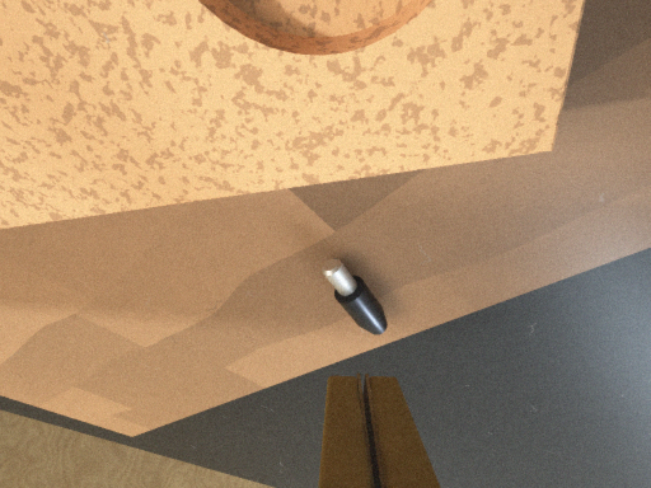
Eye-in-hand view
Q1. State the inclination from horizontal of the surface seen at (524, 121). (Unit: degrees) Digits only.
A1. 0

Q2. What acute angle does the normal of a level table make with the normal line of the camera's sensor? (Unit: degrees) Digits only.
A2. 47

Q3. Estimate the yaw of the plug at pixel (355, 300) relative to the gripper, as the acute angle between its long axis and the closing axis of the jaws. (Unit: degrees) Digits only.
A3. 60

